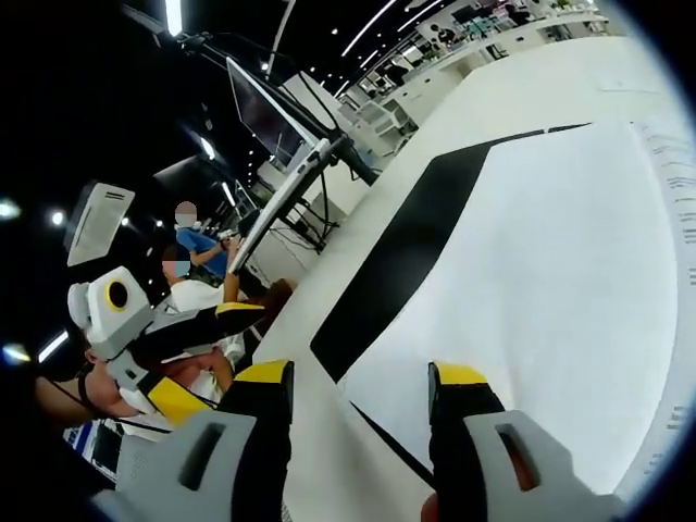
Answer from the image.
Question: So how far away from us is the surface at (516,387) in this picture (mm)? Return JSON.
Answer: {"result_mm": 78}

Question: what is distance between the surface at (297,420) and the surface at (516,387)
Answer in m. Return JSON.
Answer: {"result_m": 0.195}

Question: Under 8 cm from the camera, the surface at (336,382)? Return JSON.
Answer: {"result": false}

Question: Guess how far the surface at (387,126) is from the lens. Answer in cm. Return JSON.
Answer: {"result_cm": 267.2}

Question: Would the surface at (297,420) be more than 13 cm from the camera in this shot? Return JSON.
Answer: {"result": true}

